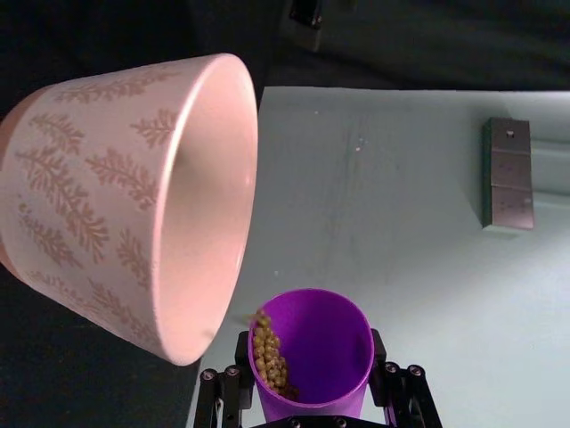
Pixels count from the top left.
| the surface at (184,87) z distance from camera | 10cm. |
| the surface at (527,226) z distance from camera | 73cm. |
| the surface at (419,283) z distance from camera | 73cm. |
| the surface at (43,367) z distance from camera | 17cm. |
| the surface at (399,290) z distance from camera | 73cm. |
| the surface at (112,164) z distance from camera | 10cm. |
